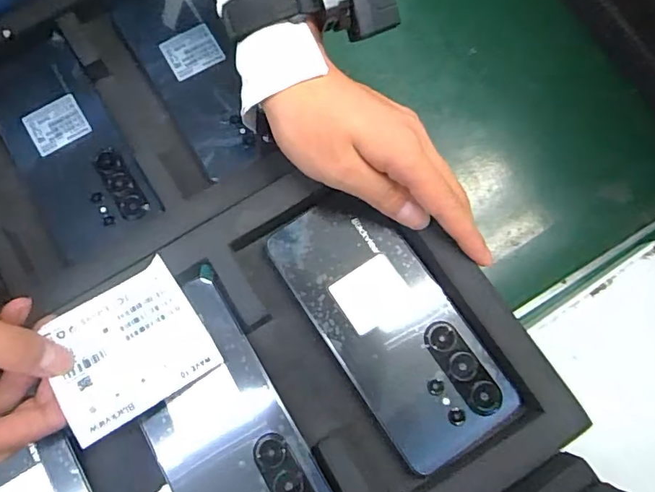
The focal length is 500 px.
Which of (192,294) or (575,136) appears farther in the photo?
(575,136)

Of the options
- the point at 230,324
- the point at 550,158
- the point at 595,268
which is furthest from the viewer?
the point at 550,158

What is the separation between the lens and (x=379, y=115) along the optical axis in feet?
0.938

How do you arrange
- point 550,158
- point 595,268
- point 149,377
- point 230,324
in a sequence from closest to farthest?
point 149,377 < point 230,324 < point 595,268 < point 550,158

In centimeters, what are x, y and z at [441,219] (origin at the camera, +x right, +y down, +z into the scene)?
(6.7, -1.5, 29.2)

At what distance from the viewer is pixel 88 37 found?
376 mm

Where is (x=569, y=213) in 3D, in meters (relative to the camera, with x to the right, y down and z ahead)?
(0.215, -0.029, 0.446)

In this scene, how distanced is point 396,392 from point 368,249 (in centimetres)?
8.8

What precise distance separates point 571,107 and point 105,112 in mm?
413

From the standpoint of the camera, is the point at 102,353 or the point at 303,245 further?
the point at 303,245

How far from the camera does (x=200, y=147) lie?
1.201ft

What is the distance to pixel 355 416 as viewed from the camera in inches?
11.51

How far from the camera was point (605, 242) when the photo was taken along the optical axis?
41.8 centimetres

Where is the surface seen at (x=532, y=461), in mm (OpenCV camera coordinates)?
(115, 120, 280)

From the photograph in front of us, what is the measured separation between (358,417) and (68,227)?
0.242m

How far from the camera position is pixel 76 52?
37.1 centimetres

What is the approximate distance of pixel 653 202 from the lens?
1.368ft

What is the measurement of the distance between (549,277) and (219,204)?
0.925 ft

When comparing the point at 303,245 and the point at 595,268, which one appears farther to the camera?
the point at 595,268

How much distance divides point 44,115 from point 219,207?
0.502ft

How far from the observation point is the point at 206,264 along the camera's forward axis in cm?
31.1

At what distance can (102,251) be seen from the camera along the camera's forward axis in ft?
1.141

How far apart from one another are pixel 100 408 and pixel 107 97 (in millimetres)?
235
